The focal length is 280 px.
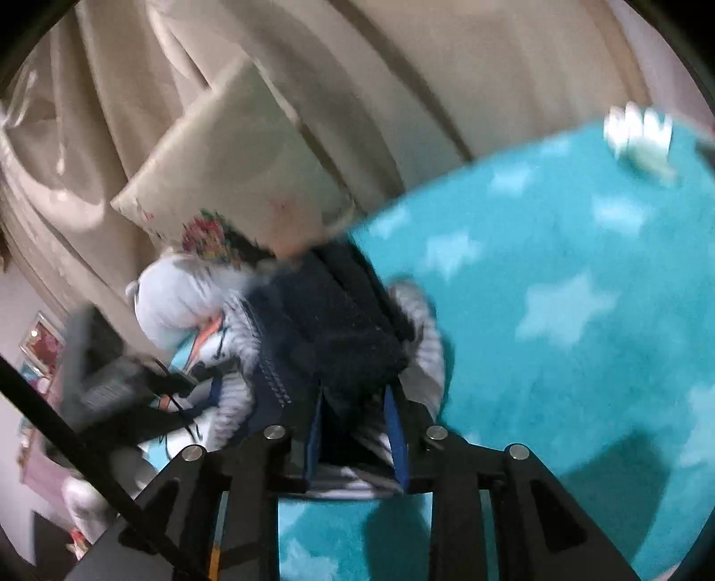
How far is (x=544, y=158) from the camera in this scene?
213 mm

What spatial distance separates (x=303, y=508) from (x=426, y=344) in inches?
5.33

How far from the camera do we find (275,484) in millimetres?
62

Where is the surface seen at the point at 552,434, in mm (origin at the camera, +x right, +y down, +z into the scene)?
(93, 60, 94)

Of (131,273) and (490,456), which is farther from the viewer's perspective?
(131,273)

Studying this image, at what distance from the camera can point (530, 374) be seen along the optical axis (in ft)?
0.393

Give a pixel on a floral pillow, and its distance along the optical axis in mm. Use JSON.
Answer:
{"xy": [241, 165], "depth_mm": 268}

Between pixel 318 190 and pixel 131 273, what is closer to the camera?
pixel 318 190

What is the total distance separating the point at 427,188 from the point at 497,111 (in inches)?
5.73

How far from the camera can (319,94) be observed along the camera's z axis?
250 millimetres

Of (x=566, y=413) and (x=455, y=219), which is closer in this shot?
(x=566, y=413)

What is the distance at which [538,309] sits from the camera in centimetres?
13.7

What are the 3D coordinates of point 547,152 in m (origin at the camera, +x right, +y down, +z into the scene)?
(0.218, -0.176, 0.217)

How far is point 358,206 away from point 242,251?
18.5 cm

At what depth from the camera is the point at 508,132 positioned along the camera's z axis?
0.257 metres

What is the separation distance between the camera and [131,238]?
1.670 ft

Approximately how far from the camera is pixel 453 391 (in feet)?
0.470

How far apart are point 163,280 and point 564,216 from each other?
0.628 meters
